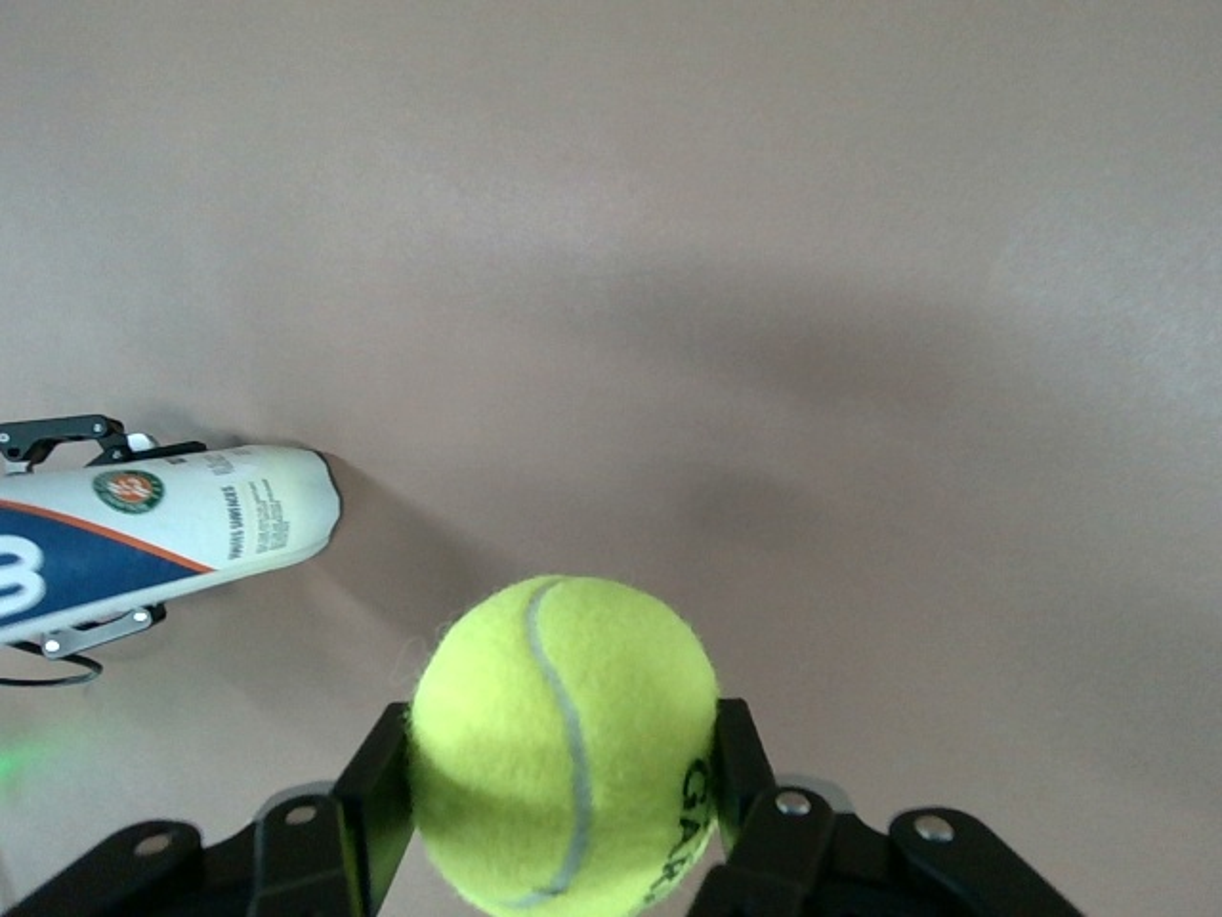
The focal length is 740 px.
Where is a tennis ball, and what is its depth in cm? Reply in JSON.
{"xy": [562, 717], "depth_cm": 12.4}
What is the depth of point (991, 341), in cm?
27.0
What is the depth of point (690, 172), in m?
0.32
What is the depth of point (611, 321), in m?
0.34
